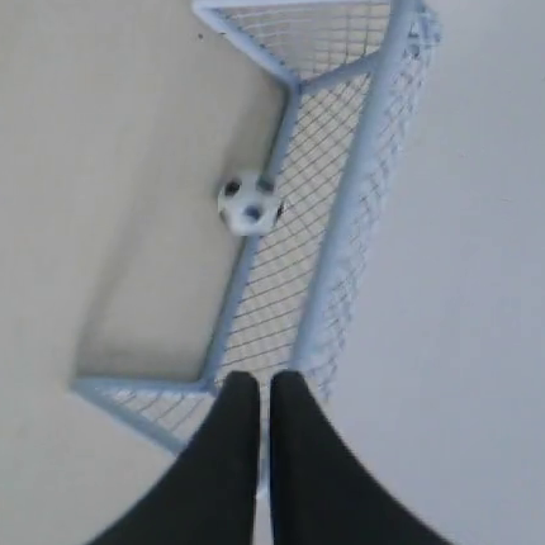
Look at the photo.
the soccer ball depth estimate (inches): 13.5
the goal at (351, 91) to the soccer ball at (250, 209) straight line (inches): 3.8
grip width for the soccer ball (inches): 1.3
